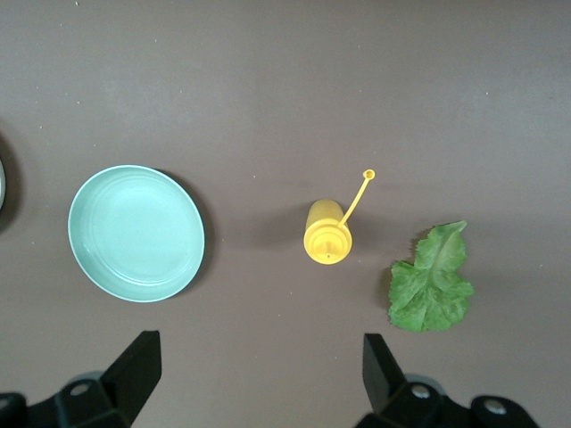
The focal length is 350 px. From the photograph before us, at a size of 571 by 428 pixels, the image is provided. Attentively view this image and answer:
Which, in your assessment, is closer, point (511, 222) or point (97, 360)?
point (511, 222)

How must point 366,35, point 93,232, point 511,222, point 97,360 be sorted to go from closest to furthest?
point 366,35 < point 511,222 < point 93,232 < point 97,360

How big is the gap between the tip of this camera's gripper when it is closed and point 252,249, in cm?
33.6

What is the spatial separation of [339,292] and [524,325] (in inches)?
10.47

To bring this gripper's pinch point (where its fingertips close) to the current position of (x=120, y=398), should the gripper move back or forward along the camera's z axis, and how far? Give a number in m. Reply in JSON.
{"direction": "back", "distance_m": 0.049}

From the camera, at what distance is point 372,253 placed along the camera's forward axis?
0.48 m

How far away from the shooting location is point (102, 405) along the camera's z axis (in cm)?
10.0

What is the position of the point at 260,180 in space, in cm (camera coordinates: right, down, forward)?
(-3.7, -4.8, 47.7)

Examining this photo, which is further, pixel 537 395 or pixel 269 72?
pixel 537 395

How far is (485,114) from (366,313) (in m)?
0.31

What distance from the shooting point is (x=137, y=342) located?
0.446 ft

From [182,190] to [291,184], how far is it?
14.6cm

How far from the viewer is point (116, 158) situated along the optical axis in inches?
19.23

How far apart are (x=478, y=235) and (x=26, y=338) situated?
714 millimetres

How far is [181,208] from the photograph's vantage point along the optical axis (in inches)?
19.13

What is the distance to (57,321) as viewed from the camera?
548 mm

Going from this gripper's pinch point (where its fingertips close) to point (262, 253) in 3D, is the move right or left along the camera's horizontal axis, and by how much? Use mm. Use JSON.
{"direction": "left", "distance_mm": 25}

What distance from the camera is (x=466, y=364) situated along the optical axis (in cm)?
50.6

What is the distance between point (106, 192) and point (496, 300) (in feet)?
1.88

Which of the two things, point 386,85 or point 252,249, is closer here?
point 386,85

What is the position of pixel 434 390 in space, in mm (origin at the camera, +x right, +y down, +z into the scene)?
(45, 54, 105)

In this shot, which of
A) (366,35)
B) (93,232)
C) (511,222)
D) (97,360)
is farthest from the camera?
(97,360)

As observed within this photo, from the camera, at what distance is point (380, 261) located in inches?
19.14

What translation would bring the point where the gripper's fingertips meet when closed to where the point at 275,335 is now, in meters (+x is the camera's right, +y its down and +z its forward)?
(-0.008, 0.122, 0.358)

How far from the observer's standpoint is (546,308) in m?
0.48

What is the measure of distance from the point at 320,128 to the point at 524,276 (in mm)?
347

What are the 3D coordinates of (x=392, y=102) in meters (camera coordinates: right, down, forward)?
(0.134, -0.146, 0.443)
